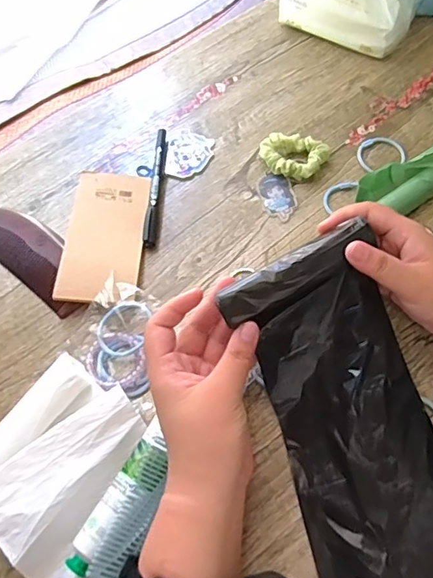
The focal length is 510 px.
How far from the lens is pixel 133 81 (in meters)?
0.598

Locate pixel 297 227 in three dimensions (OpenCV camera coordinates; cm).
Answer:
(7.9, -6.0, 48.6)

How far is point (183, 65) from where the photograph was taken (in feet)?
1.950

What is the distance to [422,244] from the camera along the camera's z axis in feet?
1.223

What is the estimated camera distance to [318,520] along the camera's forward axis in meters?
0.382

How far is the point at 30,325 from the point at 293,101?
36.0cm

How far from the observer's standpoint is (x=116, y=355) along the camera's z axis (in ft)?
1.468

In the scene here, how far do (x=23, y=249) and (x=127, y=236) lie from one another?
10.1 cm

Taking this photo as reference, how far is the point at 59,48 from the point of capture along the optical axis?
880mm

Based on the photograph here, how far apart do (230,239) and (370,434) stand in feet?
0.705

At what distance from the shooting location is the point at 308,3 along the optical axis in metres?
0.552

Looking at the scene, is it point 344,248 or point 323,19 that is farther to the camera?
point 323,19

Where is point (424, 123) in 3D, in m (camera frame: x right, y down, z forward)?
(0.227, -0.180, 0.523)

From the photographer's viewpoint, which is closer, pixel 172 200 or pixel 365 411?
pixel 365 411

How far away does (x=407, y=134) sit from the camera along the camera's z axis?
1.707 feet

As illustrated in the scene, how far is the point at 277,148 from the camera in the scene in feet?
1.678

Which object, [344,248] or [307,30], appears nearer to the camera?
[344,248]

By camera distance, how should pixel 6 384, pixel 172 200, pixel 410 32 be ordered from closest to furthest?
pixel 6 384 → pixel 172 200 → pixel 410 32

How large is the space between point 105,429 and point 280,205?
253 mm

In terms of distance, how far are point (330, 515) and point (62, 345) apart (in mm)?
257

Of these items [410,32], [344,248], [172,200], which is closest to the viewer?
[344,248]

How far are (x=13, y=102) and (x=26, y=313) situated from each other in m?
0.460

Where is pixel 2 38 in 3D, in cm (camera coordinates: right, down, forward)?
(-36.8, -43.1, 86.3)
